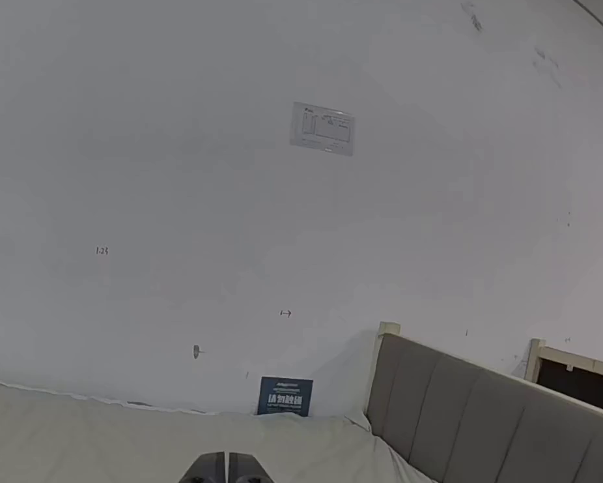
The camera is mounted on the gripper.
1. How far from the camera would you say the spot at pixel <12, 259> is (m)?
0.948 meters.
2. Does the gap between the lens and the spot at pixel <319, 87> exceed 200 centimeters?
No.
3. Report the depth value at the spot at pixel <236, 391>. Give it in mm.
1108 millimeters.
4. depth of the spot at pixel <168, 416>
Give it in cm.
92.4 centimeters.
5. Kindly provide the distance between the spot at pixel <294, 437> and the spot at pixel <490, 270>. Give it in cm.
101.6 centimeters.
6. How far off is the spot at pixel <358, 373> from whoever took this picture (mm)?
1223 millimeters.
